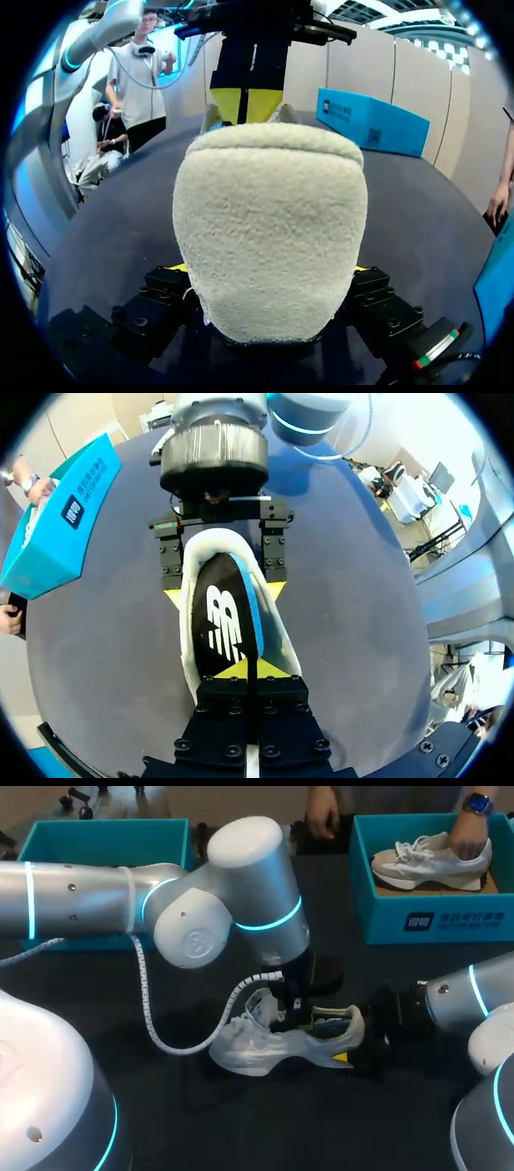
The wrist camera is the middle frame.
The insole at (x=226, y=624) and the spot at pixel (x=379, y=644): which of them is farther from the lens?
the spot at pixel (x=379, y=644)
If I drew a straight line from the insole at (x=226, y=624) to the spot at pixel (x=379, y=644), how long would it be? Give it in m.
roughly 0.239 m
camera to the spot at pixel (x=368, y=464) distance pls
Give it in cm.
roughly 172.1 cm
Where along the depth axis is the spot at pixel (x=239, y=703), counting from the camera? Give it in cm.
roughly 7.0 cm
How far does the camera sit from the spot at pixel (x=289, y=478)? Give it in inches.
roughly 12.0 in
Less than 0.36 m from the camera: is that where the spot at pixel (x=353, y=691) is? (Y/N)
Y
